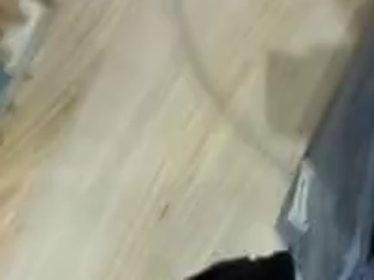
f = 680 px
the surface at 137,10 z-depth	42.5 cm.
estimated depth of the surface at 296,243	38.8 cm.
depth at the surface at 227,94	41.9 cm.
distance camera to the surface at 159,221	44.8 cm.
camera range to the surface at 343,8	39.0 cm.
